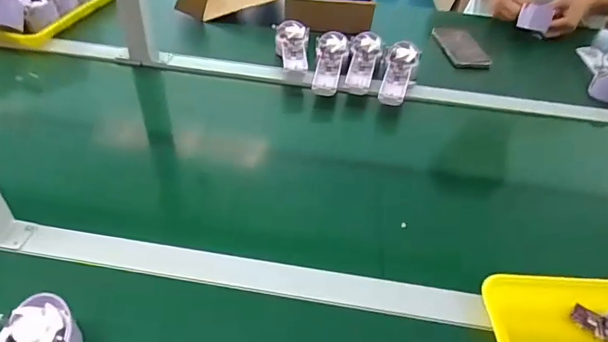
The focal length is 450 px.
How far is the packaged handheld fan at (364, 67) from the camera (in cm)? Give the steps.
Opposite edges: (369, 31), (357, 95)
Physical span: about 11.8 cm
Span in pixels = sqrt((369 - 357)^2 + (95 - 31)^2) = 65 px
Distance = focal length * physical span / span in pixels = 450 * 11.8 / 65 = 81.7 cm
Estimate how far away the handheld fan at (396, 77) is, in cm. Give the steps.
Opposite edges: (407, 41), (389, 105)
Physical span: about 11.8 cm
Span in pixels = sqrt((407 - 389)^2 + (105 - 41)^2) = 66 px
Distance = focal length * physical span / span in pixels = 450 * 11.8 / 66 = 80.5 cm
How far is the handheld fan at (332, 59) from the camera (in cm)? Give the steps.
Opposite edges: (334, 31), (326, 96)
Physical span: about 12.0 cm
Span in pixels = sqrt((334 - 326)^2 + (96 - 31)^2) = 65 px
Distance = focal length * physical span / span in pixels = 450 * 12.0 / 65 = 83.1 cm
